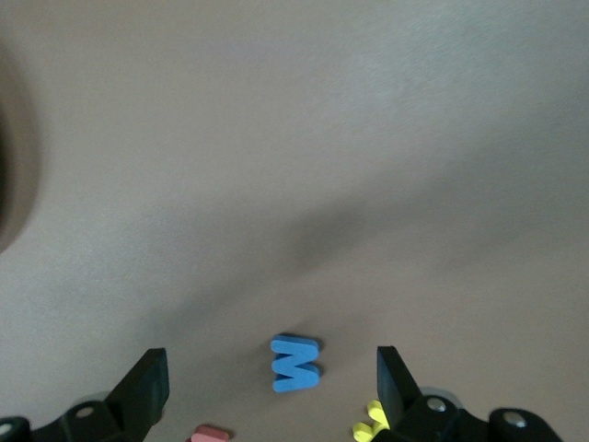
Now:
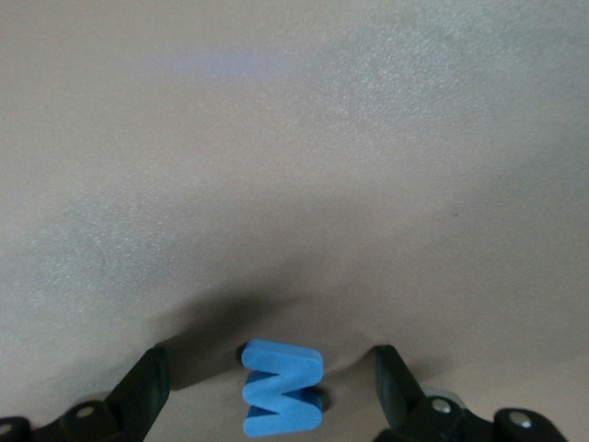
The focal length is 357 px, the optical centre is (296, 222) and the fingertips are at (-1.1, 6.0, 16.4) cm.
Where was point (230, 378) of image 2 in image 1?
[264, 356]
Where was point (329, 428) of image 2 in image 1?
[324, 386]
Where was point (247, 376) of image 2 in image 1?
[274, 355]
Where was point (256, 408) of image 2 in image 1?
[280, 375]
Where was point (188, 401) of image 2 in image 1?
[230, 366]
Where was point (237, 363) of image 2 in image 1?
[268, 348]
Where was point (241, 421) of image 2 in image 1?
[271, 382]
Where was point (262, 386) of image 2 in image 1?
[283, 362]
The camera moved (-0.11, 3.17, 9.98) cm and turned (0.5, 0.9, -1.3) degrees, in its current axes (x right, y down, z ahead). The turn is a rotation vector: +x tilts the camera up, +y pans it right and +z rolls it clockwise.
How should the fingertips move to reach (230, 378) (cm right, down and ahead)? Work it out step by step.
Same point in image 1: (264, 356)
Lens distortion: small
Without the rotation = (264, 356) rotated by (-0.5, -0.9, 1.3) degrees = (255, 359)
Disparity in x = 255 - 230 = 25 px
Pixels from centre = 255 - 296 = -41 px
Depth = (focal length * move right - pixels from centre * move ahead) / disparity = (357 * (-0.11) - (-41) * 9.98) / 25 = (-39.27 - (-409.18)) / 25 = 369.91 / 25 = 14.8 cm
Right of the camera = (x - centre x) * depth / focal length = (230 - 296) * 14.8 / 357 = -2.7 cm
Down from the camera = (y - centre y) * depth / focal length = (378 - 222) * 14.8 / 357 = 6.5 cm
Offset = (right, down, depth) - fingertips = (-2.7, 6.5, 14.8) - (-1.1, 6.0, 16.4) = (-1.6, 0.5, -1.6) cm
Between the fingers? yes
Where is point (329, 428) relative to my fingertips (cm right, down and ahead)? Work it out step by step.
Same point in image 1: (324, 386)
Lens distortion: small
Without the rotation = (324, 386) rotated by (-0.5, -0.9, 1.3) degrees = (315, 390)
Disparity in y = 390 - 428 = -38 px
Pixels from centre = 390 - 222 = 168 px
Depth = (focal length * move down - pixels from centre * move ahead) / disparity = (357 * 3.17 - 168 * 9.98) / (-38) = (1131.69 - 1676.64) / (-38) = -544.95 / (-38) = 14.3 cm
Right of the camera = (x - centre x) * depth / focal length = (329 - 296) * 14.3 / 357 = 1.3 cm
Down from the camera = (y - centre y) * depth / focal length = (428 - 222) * 14.3 / 357 = 8.3 cm
Offset = (right, down, depth) - fingertips = (1.3, 8.3, 14.3) - (-1.1, 6.0, 16.4) = (2.4, 2.3, -2.1) cm
Between the fingers? no
